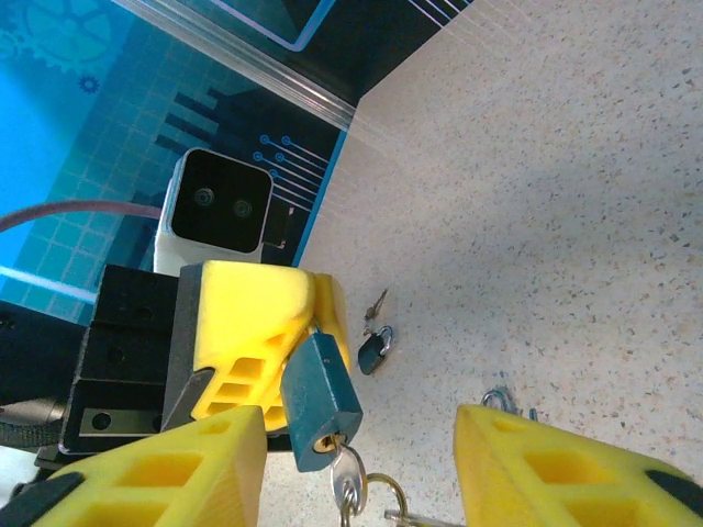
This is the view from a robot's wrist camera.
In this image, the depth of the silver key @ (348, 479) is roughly 9.7 cm.
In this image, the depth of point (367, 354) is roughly 41.5 cm.
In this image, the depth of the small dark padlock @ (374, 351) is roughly 40.8 cm.
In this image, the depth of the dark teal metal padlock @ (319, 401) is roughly 10.2 cm.
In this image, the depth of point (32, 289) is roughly 66.2 cm.
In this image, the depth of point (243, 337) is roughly 11.7 cm.
